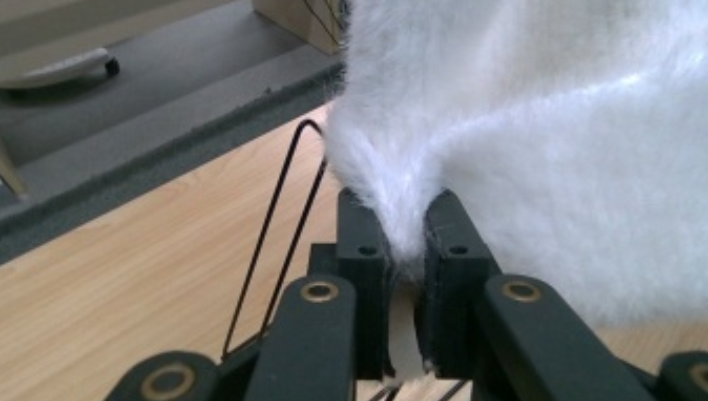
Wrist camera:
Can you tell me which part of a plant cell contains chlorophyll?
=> The chloroplast
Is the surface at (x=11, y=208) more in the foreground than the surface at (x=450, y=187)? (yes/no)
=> No
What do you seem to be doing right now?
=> Gripping and handling fluffy fabric
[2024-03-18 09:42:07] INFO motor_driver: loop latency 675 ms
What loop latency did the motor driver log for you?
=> 675 ms
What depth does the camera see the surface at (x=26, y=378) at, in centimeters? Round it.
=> 33 centimetres
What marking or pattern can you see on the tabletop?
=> It has a pale wood-grain pattern.
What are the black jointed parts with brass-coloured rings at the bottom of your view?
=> They are the fingers and linkages of my gripper.
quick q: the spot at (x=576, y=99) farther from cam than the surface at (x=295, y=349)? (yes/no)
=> Yes
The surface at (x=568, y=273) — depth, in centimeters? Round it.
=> 12 centimetres
